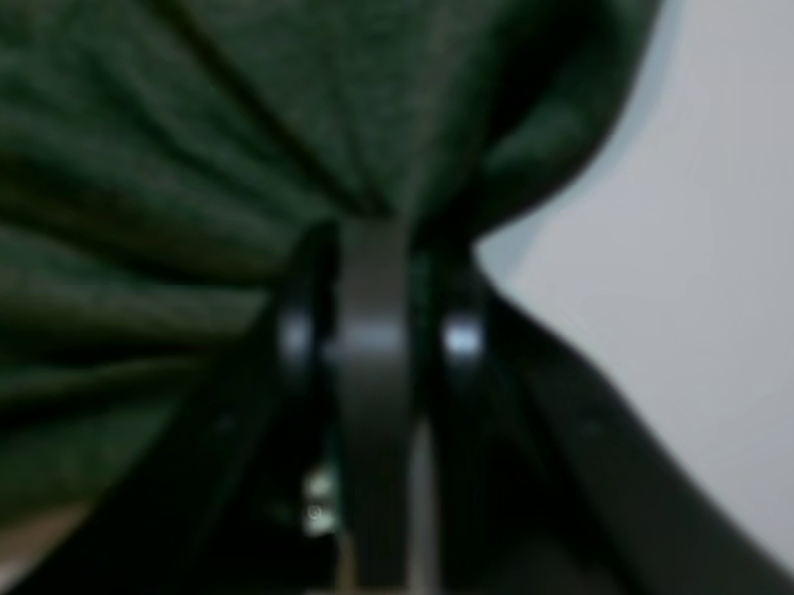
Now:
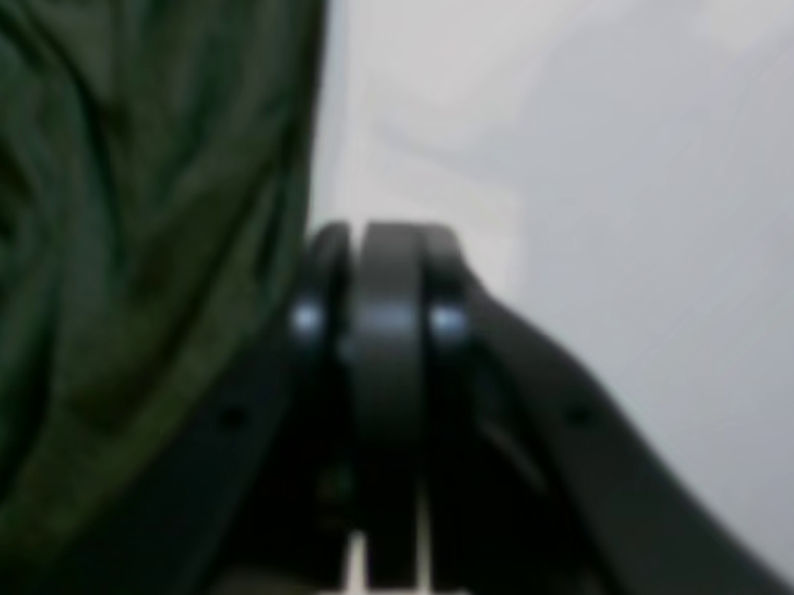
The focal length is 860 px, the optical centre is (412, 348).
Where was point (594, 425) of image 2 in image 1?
on the gripper
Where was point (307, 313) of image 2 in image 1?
on the gripper
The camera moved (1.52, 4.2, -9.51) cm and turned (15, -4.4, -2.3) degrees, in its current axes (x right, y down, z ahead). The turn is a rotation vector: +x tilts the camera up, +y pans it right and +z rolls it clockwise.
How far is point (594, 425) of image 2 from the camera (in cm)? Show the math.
Match in image 1: it moves with the camera, so can't triangulate
Depth: about 8.0 cm
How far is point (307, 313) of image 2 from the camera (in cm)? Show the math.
Match in image 1: it moves with the camera, so can't triangulate
Depth: about 9.6 cm
